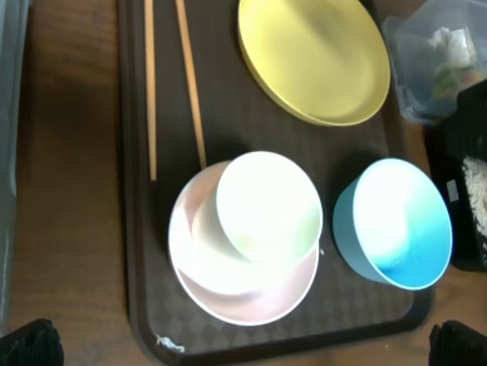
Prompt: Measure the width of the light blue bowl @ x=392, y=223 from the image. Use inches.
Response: 4.8 inches

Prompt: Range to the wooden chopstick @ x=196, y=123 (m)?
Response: 0.350 meters

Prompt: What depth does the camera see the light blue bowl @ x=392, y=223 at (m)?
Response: 0.412 meters

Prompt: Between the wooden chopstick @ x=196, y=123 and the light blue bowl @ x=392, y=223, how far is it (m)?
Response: 0.219 meters

